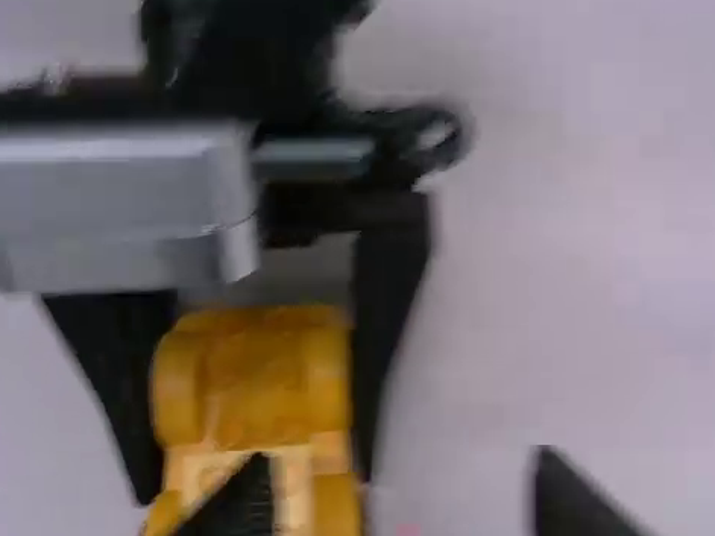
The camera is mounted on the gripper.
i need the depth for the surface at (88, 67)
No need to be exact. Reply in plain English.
Estimated at 28cm.

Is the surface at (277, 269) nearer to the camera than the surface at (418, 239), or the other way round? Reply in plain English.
The surface at (418, 239) is closer to the camera.

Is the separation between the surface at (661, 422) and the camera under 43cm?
yep

